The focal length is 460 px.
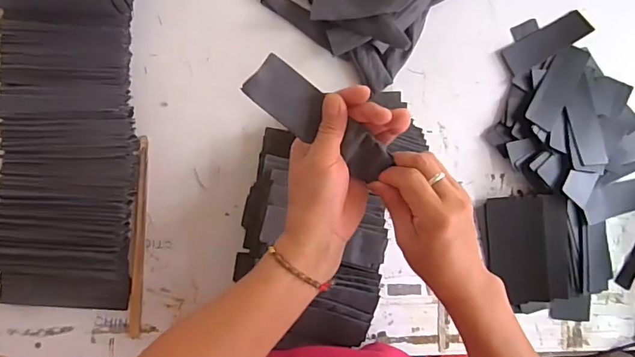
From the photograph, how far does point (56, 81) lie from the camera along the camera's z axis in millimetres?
595

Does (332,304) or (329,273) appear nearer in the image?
(329,273)

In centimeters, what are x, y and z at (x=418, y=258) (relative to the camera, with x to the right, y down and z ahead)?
(8.4, 6.6, 37.8)

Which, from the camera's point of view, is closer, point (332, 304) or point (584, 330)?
point (332, 304)

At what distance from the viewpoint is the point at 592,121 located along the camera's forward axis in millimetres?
675

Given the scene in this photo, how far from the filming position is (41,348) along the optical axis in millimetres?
609

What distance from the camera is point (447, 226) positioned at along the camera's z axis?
35.2 cm

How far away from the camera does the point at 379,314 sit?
2.186 ft

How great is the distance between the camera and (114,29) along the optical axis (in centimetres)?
59.3

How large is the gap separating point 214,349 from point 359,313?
240 millimetres

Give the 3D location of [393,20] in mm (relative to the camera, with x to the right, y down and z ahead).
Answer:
(107, -223, 645)

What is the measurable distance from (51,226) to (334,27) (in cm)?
45.7

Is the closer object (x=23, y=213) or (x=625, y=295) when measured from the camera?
(x=23, y=213)

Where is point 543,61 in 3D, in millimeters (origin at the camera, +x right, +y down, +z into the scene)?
(347, -180, 705)

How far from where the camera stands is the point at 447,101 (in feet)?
2.276

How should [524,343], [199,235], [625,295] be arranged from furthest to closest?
[625,295]
[199,235]
[524,343]

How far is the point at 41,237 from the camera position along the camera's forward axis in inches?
22.84

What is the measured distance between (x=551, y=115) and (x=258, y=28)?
448 millimetres

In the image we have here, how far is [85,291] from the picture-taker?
607 mm

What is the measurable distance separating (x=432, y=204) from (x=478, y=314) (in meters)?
0.102

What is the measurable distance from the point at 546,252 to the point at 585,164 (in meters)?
0.142

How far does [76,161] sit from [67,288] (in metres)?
0.168

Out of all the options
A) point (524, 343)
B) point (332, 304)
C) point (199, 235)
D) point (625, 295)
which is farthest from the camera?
point (625, 295)
